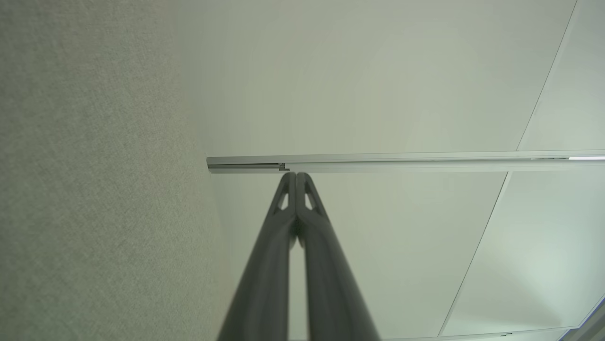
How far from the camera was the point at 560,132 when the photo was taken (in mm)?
713

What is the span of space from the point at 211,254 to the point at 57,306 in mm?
275

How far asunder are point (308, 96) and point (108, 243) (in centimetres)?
57.2

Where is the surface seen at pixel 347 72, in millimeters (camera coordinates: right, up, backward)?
(123, 244, -638)

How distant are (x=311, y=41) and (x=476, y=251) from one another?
3.358 ft

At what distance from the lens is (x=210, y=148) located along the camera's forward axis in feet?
2.388

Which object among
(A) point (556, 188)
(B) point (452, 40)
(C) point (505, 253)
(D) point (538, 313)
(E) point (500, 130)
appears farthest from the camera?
(D) point (538, 313)

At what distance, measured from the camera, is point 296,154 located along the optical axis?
2.437ft

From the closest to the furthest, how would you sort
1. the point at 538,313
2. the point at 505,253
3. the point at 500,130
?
the point at 500,130 < the point at 505,253 < the point at 538,313

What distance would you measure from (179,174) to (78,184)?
0.490ft

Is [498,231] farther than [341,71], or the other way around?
[498,231]

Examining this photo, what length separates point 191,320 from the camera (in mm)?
315

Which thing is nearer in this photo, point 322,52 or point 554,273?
point 322,52

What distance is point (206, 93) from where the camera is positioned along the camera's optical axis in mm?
655

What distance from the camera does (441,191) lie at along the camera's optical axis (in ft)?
2.668

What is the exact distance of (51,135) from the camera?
143mm

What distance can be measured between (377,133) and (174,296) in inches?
25.16

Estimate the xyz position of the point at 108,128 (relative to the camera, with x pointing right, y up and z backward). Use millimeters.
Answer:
(-164, 28, -191)

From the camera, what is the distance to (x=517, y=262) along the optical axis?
954 mm

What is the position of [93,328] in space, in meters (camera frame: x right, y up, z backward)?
(-0.160, -0.128, -0.166)

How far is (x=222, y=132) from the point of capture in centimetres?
70.7

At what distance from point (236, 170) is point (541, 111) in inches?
38.33

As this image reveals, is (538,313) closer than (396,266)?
No
